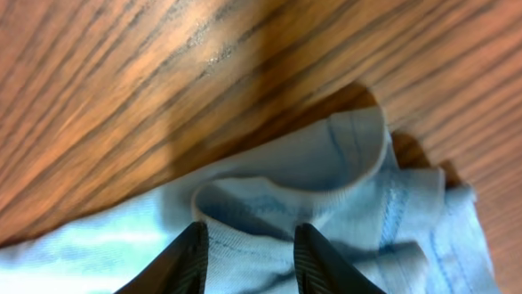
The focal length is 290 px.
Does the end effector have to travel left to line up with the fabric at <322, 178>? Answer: No.
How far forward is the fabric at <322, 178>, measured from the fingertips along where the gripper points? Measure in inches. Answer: Still 0.4 inches.
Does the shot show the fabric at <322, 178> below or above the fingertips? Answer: The fabric at <322, 178> appears above the fingertips in the shot.
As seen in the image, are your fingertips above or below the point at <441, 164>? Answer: In the image, the fingertips are below the point at <441, 164>.
